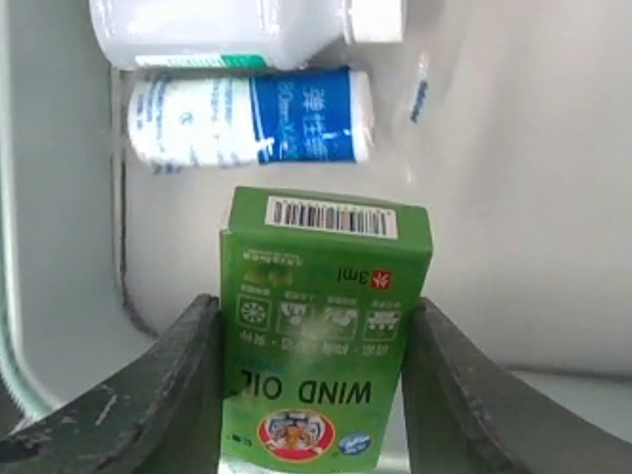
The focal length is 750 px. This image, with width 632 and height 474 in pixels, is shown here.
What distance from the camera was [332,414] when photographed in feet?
0.471

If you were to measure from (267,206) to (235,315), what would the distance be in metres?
0.020

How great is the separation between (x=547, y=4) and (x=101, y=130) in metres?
0.164

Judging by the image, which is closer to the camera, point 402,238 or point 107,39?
point 402,238

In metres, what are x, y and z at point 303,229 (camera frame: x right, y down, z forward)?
(-0.002, -0.001, 0.125)

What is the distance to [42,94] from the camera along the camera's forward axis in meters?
0.230

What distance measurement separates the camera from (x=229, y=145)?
0.250 m

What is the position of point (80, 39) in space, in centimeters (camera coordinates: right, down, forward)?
(-7.9, -6.7, 25.0)

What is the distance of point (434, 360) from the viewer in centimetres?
10.7

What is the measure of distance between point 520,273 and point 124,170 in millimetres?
155

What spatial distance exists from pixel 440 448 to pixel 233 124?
0.556ft

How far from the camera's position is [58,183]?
0.801 ft

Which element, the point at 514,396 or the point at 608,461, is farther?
the point at 514,396

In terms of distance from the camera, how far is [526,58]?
255 millimetres

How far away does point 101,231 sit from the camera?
11.03 inches

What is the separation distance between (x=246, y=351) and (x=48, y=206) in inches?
5.16

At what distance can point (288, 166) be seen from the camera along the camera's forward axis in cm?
27.7

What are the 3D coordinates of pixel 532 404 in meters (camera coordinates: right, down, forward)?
(0.026, 0.020, 0.090)

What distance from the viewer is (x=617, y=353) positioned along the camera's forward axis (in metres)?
0.270

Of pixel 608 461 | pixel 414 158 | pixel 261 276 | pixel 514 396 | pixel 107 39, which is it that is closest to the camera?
pixel 608 461

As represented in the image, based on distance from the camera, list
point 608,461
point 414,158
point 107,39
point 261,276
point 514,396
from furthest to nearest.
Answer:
point 414,158 > point 107,39 > point 261,276 > point 514,396 > point 608,461

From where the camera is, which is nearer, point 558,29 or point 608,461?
point 608,461

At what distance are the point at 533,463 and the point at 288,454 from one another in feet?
0.289
